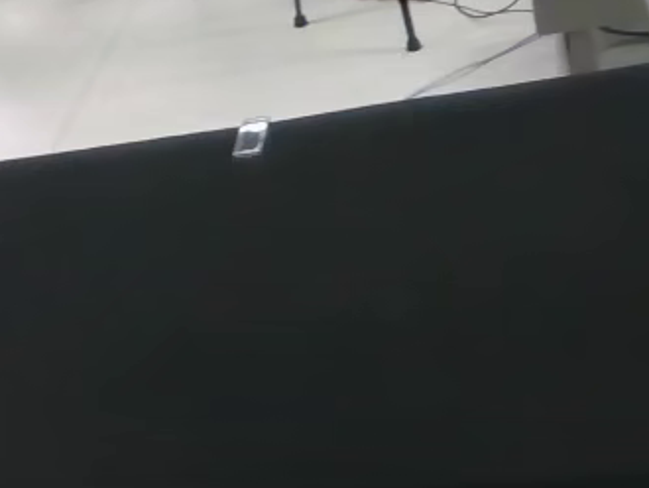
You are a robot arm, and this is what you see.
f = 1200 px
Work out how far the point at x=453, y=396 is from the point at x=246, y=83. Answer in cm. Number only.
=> 208.7
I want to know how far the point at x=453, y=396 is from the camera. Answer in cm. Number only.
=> 54.0
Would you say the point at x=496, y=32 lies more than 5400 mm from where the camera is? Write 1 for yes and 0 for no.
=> 0
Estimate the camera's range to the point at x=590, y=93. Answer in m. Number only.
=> 0.734
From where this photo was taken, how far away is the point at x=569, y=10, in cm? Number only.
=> 220.1
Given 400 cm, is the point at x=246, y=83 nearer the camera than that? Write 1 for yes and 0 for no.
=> 1
